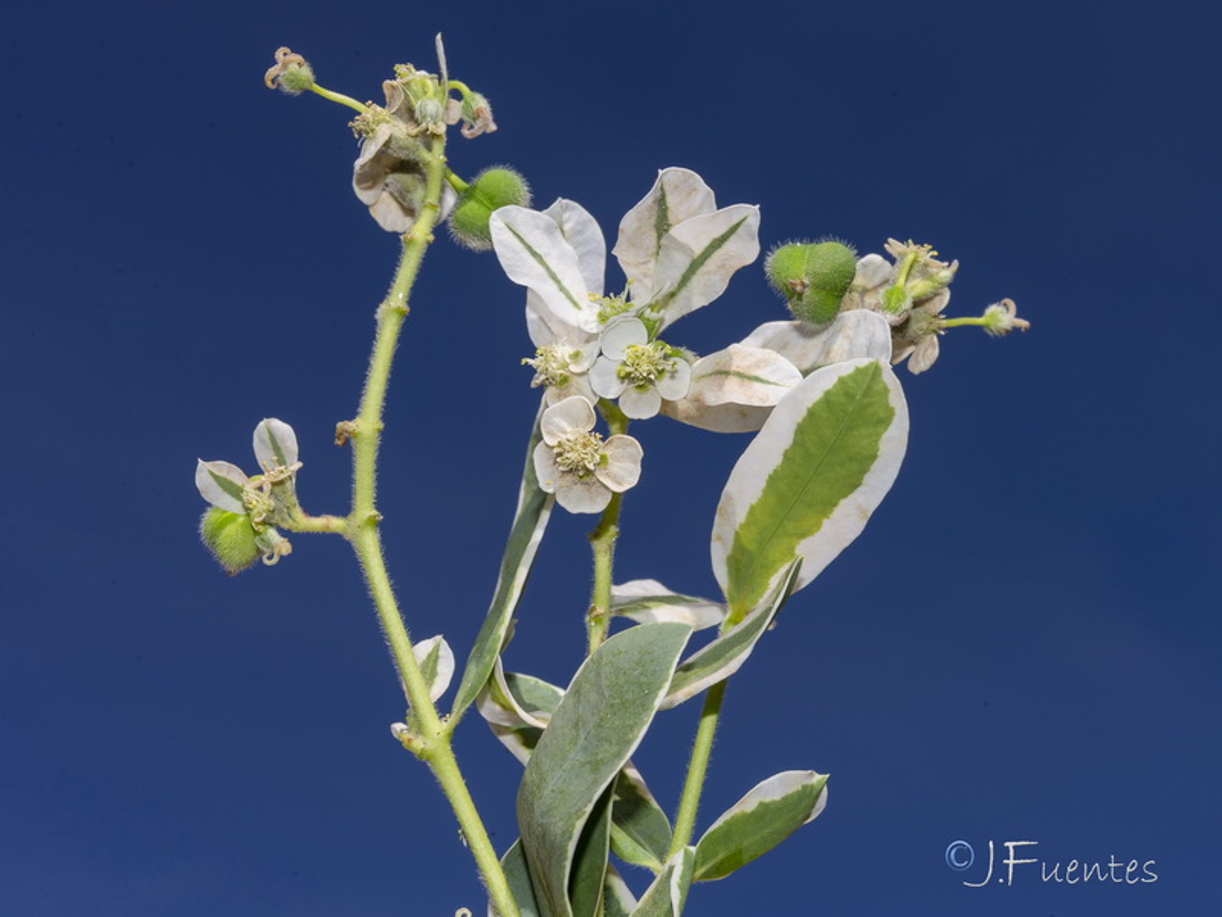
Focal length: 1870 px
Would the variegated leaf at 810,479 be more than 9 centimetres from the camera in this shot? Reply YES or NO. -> YES
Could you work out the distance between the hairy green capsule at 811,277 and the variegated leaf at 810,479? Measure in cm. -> Looks like 1.8 centimetres.
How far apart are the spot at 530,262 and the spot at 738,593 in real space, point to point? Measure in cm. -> It's about 3.3 centimetres.
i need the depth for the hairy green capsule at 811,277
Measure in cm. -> Roughly 15.6 centimetres from the viewpoint.
